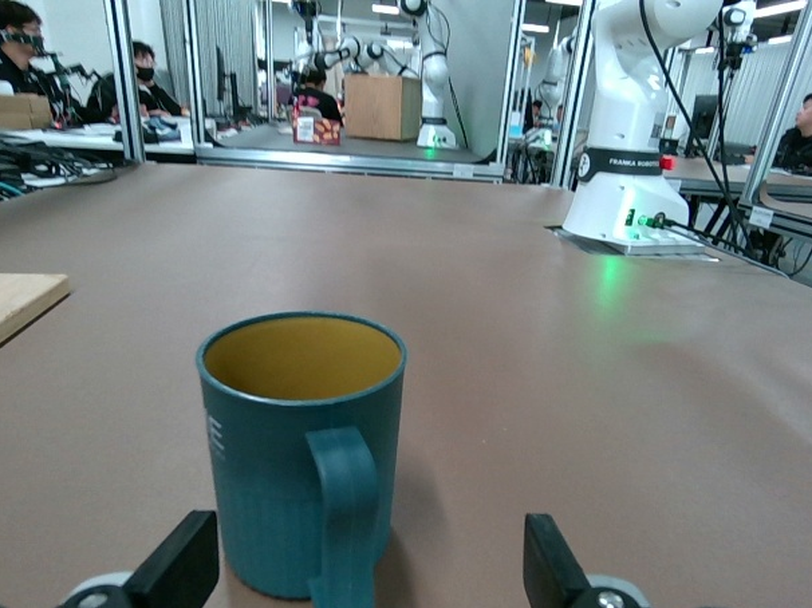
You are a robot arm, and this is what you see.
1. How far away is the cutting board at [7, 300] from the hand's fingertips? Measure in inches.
16.7
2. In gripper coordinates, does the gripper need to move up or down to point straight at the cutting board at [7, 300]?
up
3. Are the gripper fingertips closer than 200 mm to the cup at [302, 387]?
Yes
